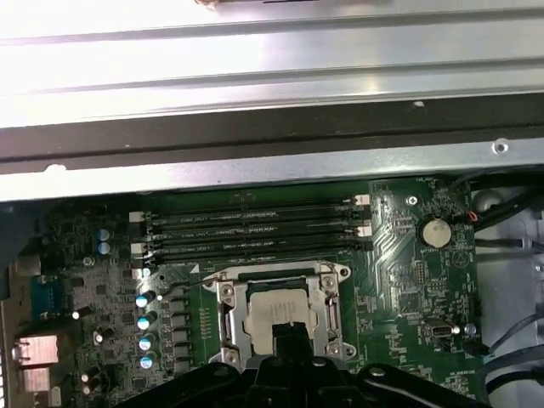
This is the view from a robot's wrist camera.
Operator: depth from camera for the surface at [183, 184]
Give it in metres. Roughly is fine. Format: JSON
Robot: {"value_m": 0.09}
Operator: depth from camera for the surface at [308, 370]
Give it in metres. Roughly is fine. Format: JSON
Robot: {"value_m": 0.11}
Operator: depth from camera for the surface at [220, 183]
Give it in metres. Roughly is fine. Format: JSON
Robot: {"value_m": 0.09}
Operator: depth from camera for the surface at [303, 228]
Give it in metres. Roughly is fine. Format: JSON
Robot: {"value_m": 0.23}
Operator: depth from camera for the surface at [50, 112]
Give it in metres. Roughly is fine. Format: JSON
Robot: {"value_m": 0.26}
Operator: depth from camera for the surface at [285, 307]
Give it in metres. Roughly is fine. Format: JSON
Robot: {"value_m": 0.23}
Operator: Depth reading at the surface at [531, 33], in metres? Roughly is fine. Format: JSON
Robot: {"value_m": 0.26}
